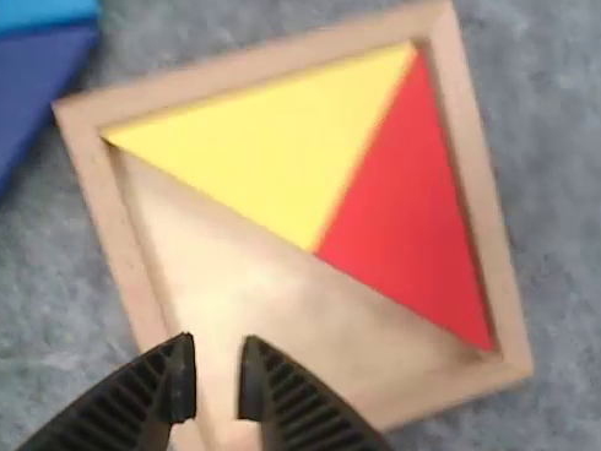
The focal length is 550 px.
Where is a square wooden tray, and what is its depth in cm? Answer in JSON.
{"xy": [252, 69], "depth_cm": 15.9}
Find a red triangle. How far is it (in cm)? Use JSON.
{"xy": [405, 216], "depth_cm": 17.1}
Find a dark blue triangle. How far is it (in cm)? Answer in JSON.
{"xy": [0, 106], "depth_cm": 15.0}
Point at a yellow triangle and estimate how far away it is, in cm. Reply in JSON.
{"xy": [288, 142], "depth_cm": 16.2}
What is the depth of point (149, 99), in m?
0.156
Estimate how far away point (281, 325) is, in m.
0.176
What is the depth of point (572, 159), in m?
0.187
